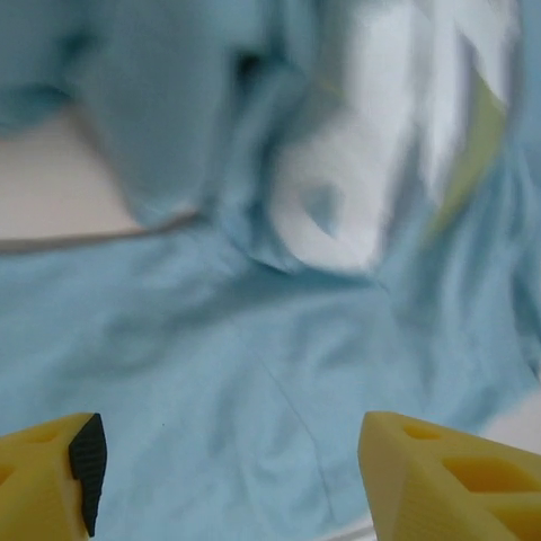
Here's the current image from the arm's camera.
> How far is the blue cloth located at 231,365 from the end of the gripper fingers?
It measures 14.1 cm.
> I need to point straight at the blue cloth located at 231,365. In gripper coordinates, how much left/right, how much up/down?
You'd move 0.2 cm right and 7.5 cm down.
